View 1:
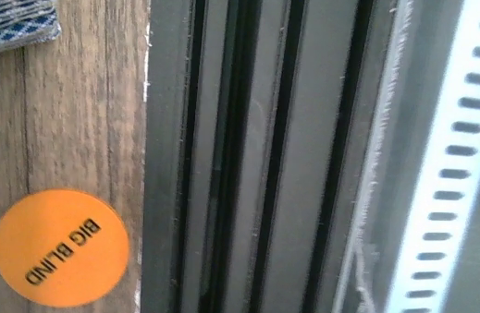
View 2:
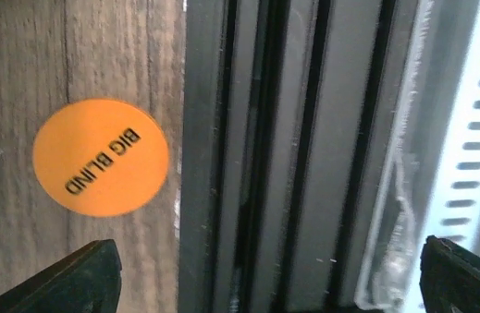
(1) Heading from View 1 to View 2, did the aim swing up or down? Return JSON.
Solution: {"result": "down"}
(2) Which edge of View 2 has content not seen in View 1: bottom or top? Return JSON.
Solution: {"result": "bottom"}
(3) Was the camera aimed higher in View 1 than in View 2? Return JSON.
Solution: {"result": "yes"}
